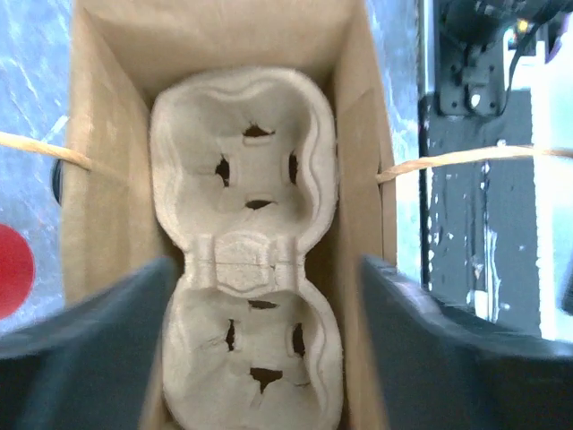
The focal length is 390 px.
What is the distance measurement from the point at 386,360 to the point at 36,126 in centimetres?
44.4

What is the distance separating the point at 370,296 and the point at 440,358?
52 millimetres

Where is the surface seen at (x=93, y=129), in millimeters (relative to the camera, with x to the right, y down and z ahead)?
(-75, -33, 147)

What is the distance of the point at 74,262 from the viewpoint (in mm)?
140

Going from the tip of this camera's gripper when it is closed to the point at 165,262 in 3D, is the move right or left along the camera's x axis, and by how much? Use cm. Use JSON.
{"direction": "left", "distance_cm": 3.4}

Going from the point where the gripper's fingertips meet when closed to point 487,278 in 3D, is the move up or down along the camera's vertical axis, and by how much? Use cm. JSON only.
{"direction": "down", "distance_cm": 4.6}

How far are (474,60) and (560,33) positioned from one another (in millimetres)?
104

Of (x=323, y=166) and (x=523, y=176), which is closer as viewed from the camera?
(x=323, y=166)

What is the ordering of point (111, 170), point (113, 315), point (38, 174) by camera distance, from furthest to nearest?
point (38, 174) > point (111, 170) > point (113, 315)

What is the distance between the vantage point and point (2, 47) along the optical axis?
413mm

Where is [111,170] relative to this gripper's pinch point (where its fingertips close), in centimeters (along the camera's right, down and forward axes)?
(-6.4, -3.8, 0.9)

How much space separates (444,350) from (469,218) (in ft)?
1.22

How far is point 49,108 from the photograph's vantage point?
16.10 inches

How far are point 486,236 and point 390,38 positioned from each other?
9.24 inches

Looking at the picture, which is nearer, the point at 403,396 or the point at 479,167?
the point at 403,396

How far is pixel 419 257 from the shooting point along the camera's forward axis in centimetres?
41.1

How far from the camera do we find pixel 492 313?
40.5cm

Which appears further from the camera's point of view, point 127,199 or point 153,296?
point 127,199

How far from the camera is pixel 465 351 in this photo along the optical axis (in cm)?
7.0

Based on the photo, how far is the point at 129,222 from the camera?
169 millimetres

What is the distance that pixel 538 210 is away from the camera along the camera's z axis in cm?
41.4

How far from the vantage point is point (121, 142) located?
164mm

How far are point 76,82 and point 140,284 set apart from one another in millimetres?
86

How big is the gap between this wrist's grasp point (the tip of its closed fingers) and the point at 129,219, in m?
0.07

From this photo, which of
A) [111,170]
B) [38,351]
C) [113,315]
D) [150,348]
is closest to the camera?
[38,351]

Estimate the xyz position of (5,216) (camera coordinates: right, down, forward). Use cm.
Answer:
(-30.2, 0.1, 39.9)

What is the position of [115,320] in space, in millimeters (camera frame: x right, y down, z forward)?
(-41, 25, 91)
